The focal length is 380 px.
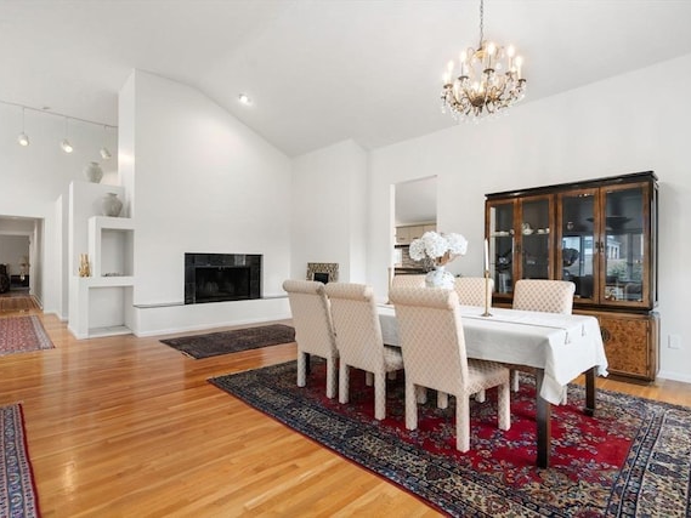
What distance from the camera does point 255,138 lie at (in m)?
7.01

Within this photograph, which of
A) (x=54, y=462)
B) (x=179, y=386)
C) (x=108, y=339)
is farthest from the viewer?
(x=108, y=339)

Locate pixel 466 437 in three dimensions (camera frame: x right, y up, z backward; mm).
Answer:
(694, -1021, -2194)

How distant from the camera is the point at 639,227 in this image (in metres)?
3.44

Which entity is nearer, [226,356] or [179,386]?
[179,386]

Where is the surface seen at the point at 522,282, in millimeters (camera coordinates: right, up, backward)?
(1515, -197, -3282)

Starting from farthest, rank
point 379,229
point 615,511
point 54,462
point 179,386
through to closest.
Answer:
point 379,229
point 179,386
point 54,462
point 615,511

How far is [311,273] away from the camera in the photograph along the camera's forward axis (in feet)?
23.1

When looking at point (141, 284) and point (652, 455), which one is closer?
point (652, 455)

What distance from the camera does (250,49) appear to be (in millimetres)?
4951

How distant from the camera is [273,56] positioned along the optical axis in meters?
4.98

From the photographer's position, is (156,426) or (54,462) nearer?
(54,462)

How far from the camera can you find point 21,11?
422cm

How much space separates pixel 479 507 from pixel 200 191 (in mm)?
5902

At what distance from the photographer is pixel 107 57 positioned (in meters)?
5.21

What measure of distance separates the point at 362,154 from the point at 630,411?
5039 mm

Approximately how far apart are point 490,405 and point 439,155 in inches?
143

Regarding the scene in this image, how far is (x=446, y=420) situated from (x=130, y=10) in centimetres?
516

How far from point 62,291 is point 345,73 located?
6.33m

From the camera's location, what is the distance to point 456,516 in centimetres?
164

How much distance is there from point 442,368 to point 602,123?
3.34 meters

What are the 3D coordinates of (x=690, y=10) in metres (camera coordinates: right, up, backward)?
(2.75, 1.98, -3.06)

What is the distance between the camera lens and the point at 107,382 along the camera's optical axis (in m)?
3.45
